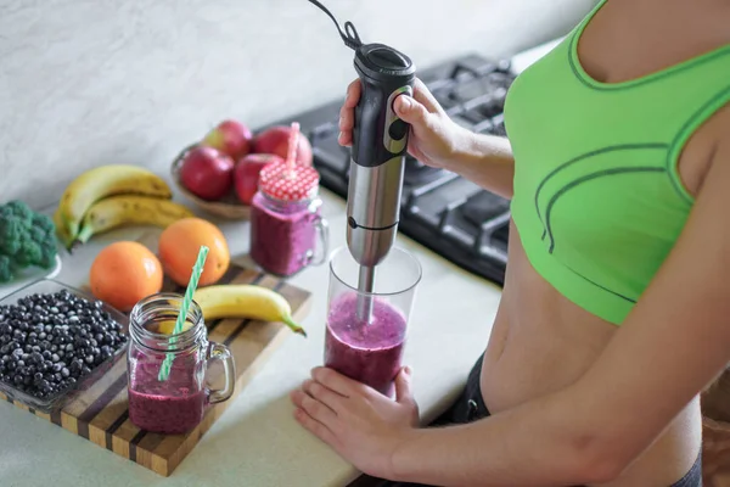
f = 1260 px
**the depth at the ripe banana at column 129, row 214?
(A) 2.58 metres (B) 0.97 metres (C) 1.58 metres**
(C) 1.58 metres

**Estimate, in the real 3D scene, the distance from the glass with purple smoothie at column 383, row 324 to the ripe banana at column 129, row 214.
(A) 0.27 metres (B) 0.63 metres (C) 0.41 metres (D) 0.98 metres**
(C) 0.41 metres

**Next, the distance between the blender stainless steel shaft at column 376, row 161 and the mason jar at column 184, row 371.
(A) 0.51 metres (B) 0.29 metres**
(B) 0.29 metres

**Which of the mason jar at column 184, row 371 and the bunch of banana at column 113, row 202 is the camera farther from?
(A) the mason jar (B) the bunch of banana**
(B) the bunch of banana

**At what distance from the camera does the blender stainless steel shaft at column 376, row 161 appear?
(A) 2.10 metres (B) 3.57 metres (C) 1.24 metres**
(C) 1.24 metres

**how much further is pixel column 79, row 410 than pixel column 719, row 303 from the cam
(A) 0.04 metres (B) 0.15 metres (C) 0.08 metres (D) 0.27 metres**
(D) 0.27 metres

